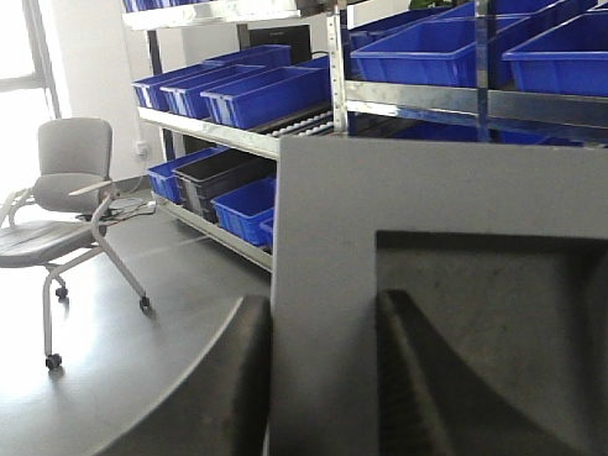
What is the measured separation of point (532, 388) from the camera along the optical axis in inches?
5.16

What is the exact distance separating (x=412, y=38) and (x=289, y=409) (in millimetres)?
2119

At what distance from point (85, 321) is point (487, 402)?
9.522 ft

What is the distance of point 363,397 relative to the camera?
0.116 meters

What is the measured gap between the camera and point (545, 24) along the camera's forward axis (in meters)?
1.725

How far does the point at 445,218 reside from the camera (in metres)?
0.130

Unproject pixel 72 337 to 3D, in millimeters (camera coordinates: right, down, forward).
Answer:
(-970, 457, 2659)

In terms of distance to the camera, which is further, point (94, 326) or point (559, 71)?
point (94, 326)

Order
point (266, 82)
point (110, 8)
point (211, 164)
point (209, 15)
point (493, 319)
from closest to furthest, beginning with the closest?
point (493, 319), point (209, 15), point (266, 82), point (211, 164), point (110, 8)

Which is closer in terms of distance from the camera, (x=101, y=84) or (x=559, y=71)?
(x=559, y=71)

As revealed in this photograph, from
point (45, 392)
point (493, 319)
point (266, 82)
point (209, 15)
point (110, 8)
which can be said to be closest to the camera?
point (493, 319)

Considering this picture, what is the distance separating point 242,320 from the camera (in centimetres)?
10.7

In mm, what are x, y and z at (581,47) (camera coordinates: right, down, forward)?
(743, -483, 1598)

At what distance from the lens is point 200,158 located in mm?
3446

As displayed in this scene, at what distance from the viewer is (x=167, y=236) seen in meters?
3.721

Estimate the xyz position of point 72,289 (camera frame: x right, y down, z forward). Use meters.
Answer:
(-1.148, 0.303, 3.123)

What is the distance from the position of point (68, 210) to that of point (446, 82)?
5.842 ft

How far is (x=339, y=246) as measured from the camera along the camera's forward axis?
129mm

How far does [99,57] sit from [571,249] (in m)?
4.484

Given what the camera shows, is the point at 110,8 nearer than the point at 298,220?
No

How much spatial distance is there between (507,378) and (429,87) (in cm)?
171.4

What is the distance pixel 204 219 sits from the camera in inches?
127.63

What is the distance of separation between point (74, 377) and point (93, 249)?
1.707 ft
